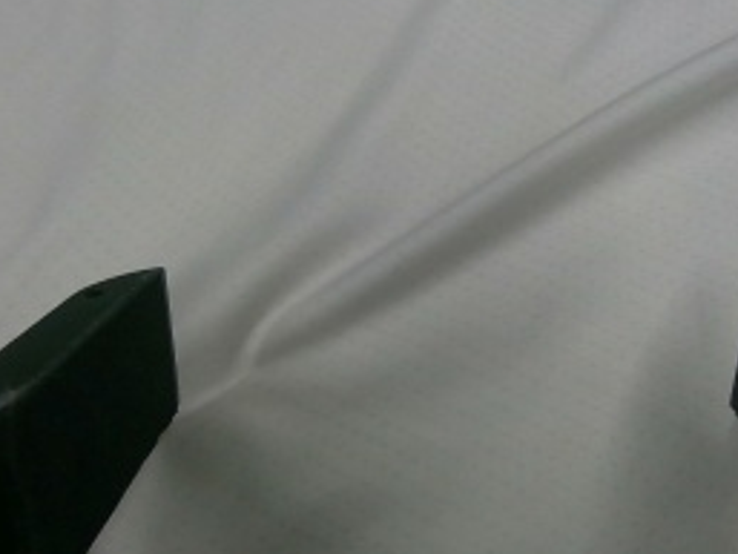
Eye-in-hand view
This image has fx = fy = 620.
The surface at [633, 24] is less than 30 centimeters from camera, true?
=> Yes.
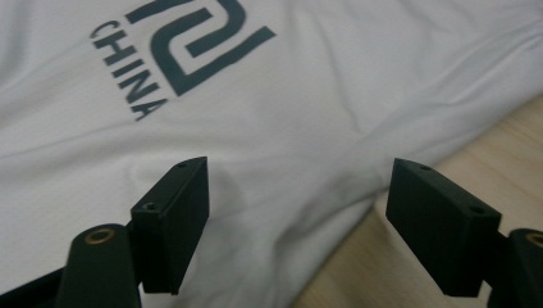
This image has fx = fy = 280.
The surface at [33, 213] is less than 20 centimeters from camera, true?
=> Yes.
